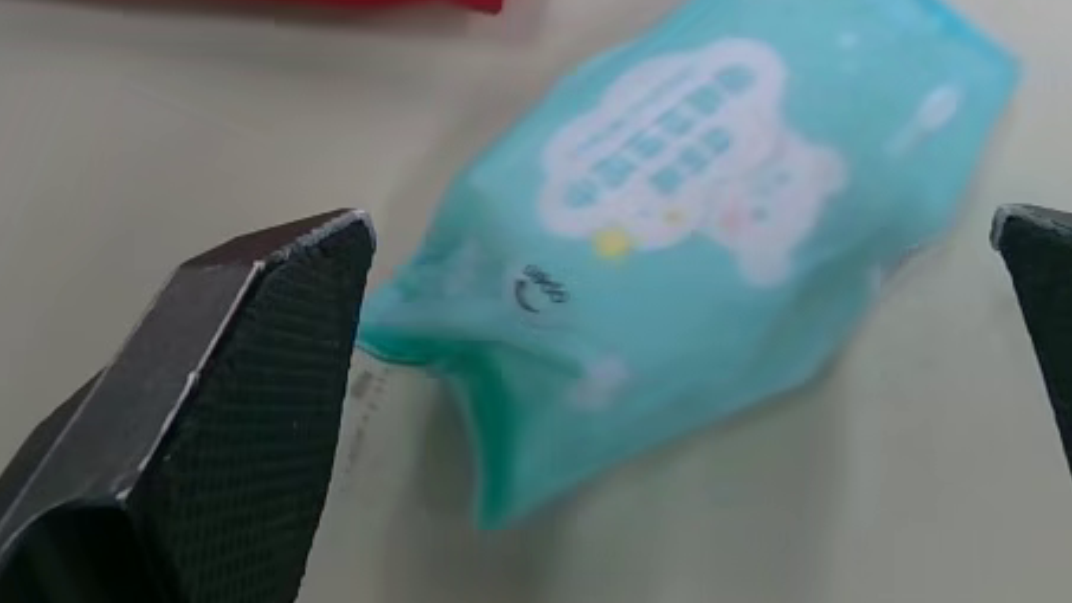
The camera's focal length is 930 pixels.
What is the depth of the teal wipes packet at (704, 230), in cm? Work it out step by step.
Actual size ≈ 5.4 cm
Edges: (589, 63), (806, 378)
Size in pixels = √((806 - 589)² + (378 - 63)²) = 383 px
Distance = focal length × actual size / size in pixels = 930 × 5.4 / 383 = 13.1 cm
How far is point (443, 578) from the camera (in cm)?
11.2
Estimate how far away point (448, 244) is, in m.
0.118
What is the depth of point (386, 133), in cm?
14.3
